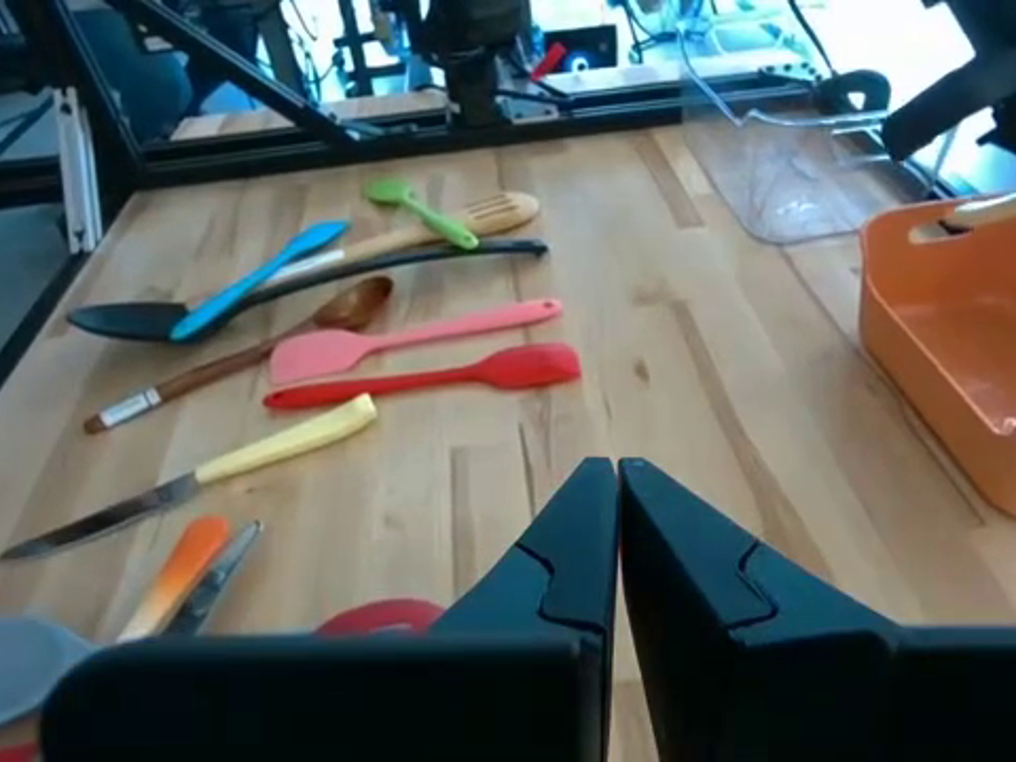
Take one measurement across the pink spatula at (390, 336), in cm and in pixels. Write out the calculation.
Real size ≈ 20.3 cm
Endpoints: (270, 365), (550, 298)
Size in pixels = √((550 - 270)² + (365 - 298)²) = 288 px
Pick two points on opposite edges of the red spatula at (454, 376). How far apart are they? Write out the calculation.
Real size ≈ 20.6 cm
Endpoints: (265, 404), (577, 359)
Size in pixels = √((577 - 265)² + (404 - 359)²) = 315 px
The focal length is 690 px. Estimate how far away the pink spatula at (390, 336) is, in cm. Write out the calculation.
Distance from the camera = focal length · real size / size in pixels = 690 · 20.3 / 288 = 48.6 cm
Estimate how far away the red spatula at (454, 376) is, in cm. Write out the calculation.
Distance from the camera = focal length · real size / size in pixels = 690 · 20.6 / 315 = 45.1 cm
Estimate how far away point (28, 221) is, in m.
0.71
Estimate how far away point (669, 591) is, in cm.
7.7
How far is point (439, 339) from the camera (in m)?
0.49
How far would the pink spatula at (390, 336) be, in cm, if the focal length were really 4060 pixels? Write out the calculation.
Distance from the camera = focal length · real size / size in pixels = 4060 · 20.3 / 288 = 286.2 cm
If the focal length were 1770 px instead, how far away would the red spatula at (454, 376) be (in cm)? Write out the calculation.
Distance from the camera = focal length · real size / size in pixels = 1770 · 20.6 / 315 = 115.8 cm
